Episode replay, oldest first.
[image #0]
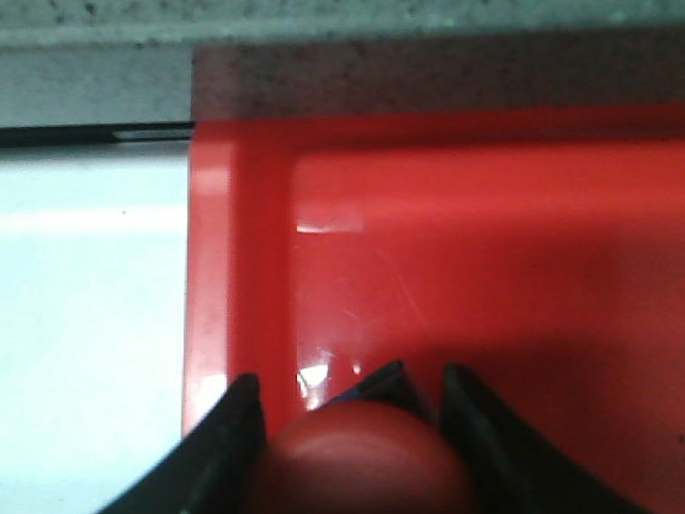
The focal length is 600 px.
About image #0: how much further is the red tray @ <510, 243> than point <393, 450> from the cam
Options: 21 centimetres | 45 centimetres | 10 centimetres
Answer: 10 centimetres
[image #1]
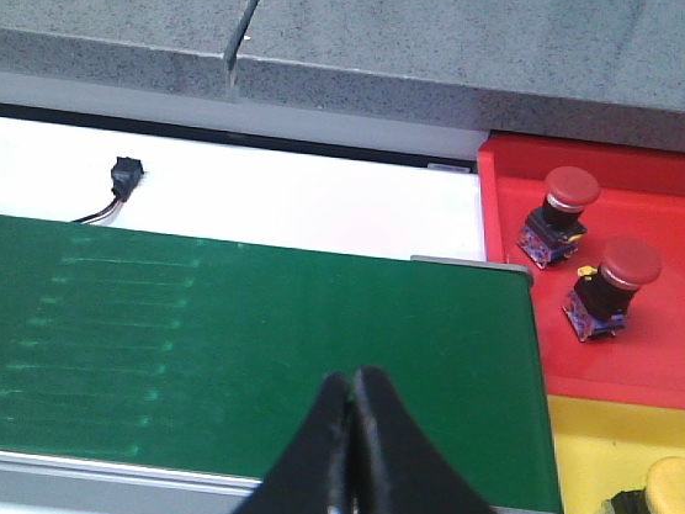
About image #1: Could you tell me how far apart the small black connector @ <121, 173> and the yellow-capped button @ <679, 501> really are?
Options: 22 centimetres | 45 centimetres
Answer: 45 centimetres
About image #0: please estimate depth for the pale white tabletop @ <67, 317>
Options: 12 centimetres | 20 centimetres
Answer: 20 centimetres
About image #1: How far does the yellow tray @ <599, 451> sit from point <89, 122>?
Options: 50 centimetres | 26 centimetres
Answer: 50 centimetres
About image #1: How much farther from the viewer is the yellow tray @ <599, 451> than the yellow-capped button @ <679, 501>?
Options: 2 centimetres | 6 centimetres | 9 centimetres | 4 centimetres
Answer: 9 centimetres
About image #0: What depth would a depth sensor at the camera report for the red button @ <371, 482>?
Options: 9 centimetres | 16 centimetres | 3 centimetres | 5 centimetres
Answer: 9 centimetres
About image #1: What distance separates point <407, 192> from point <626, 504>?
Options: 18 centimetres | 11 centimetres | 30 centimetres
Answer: 30 centimetres
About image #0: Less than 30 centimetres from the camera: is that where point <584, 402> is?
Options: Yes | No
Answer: Yes
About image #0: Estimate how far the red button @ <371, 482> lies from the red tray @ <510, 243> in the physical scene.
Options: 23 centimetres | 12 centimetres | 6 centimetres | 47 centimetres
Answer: 12 centimetres
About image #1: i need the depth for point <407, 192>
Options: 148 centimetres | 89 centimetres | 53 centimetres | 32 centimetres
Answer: 53 centimetres
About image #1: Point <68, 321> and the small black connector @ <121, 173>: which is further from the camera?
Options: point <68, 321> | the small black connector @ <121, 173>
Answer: the small black connector @ <121, 173>
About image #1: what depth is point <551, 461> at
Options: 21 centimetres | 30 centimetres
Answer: 30 centimetres
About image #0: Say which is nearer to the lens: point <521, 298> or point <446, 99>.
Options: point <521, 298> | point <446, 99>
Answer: point <446, 99>
